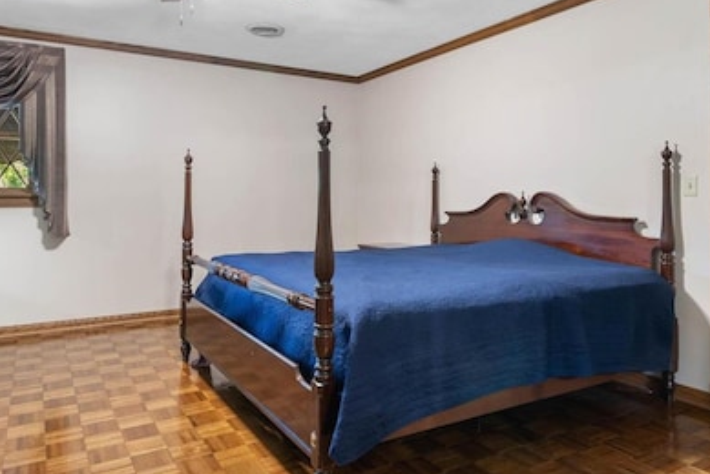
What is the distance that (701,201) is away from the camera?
108 inches

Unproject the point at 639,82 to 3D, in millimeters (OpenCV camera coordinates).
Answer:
(1572, -857, 2990)

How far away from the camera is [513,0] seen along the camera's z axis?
335cm

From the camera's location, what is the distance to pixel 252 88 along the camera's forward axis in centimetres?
485

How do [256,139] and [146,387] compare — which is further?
[256,139]

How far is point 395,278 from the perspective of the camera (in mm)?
2458

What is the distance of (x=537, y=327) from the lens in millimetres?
2276

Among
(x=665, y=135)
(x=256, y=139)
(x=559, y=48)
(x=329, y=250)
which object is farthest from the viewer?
(x=256, y=139)

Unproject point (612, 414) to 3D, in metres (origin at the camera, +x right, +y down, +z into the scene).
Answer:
(1.26, 0.86, 2.73)

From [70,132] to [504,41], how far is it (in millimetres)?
3315

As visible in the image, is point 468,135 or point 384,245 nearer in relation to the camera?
point 468,135

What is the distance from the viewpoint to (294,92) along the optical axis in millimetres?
5081

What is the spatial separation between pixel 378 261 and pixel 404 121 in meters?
2.18

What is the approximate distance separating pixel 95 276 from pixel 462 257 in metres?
2.89

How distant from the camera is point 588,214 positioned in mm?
3249

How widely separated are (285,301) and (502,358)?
0.88 m

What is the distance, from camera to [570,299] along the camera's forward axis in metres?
2.40

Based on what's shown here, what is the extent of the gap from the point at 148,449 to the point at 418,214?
305 centimetres

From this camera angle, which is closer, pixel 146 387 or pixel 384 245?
pixel 146 387

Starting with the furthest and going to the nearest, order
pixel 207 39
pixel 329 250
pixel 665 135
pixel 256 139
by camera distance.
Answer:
pixel 256 139 → pixel 207 39 → pixel 665 135 → pixel 329 250

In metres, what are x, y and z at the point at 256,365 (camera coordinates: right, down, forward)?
(-0.42, 0.54, 2.33)

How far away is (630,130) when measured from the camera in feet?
9.99

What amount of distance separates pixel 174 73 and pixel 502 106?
8.84 feet
